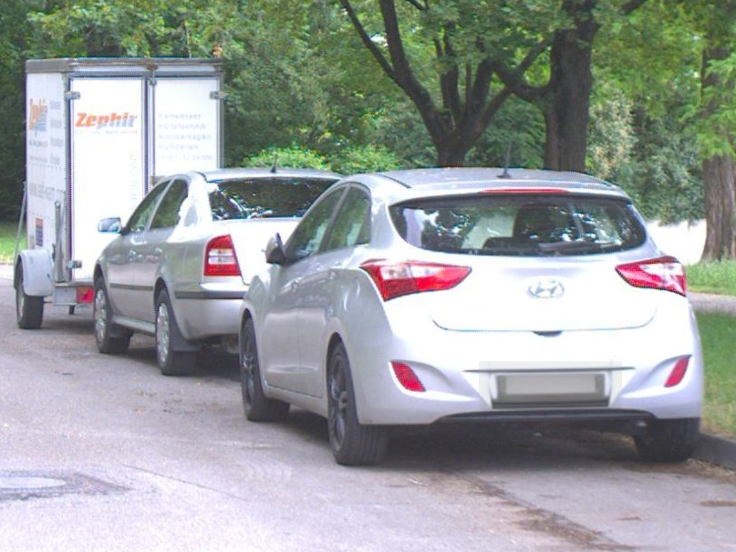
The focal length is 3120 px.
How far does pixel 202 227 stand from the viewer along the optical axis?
21.7m

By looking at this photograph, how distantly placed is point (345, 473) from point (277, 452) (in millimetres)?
1160

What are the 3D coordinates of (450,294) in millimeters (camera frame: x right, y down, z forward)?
(399, 85, 15088)

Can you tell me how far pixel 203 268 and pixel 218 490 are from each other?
7.21 metres

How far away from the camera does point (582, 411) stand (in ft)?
49.2

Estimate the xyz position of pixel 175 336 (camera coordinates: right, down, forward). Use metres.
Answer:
(-1.40, 0.44, 22.69)

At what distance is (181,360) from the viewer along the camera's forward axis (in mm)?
23240

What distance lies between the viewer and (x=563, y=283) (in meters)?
15.0

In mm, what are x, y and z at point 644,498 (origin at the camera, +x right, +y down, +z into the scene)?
(1257, 1004, 14384)

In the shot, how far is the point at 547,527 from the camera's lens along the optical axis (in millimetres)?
13306

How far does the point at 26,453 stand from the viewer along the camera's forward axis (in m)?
16.2

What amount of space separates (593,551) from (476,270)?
275cm

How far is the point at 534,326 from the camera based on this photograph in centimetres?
1503

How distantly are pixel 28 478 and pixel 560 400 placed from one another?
2.56 m

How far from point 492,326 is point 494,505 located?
1110 millimetres

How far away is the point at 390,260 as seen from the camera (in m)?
15.4

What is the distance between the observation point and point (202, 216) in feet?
73.2

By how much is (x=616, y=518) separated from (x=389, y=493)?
4.32 ft
